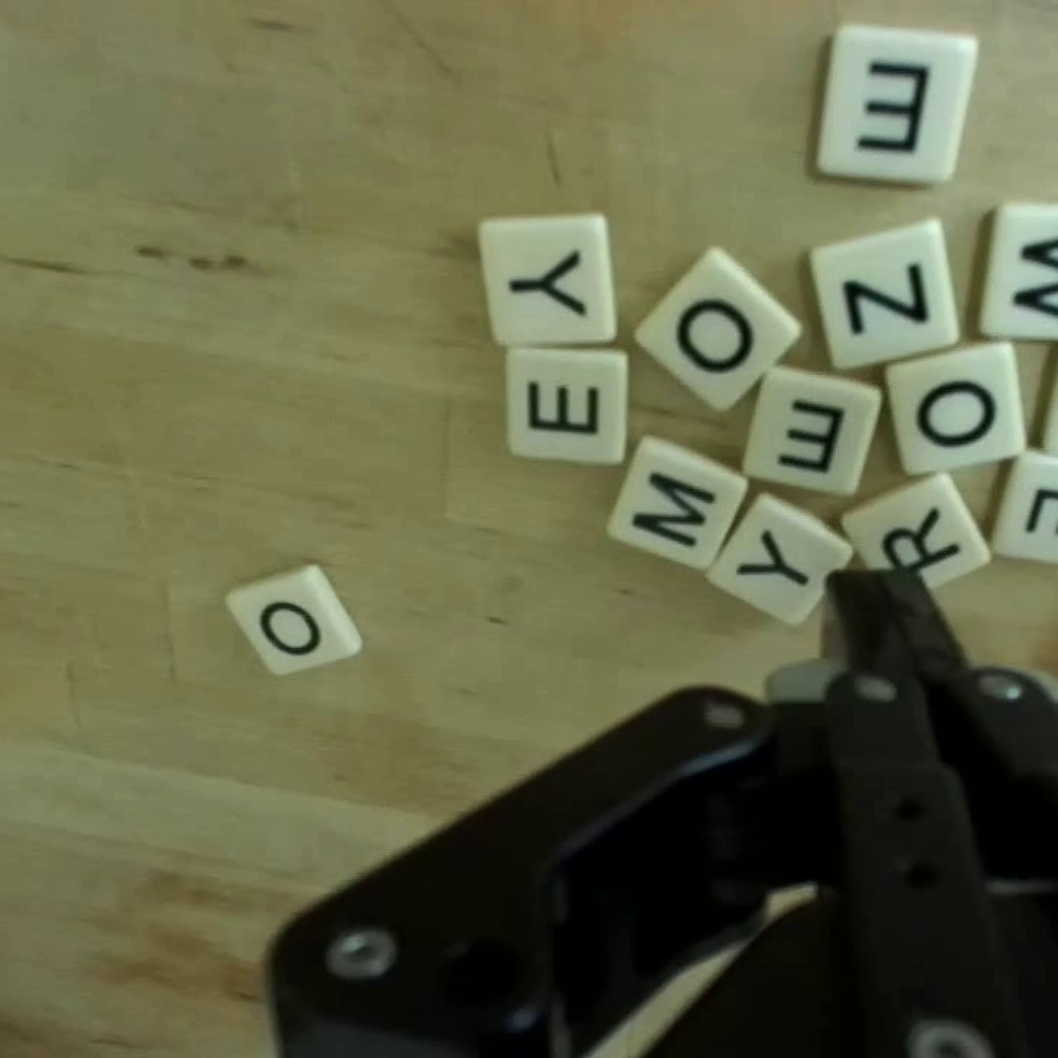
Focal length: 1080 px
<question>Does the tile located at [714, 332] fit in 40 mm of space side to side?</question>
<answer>yes</answer>
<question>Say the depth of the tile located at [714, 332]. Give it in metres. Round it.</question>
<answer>0.16</answer>
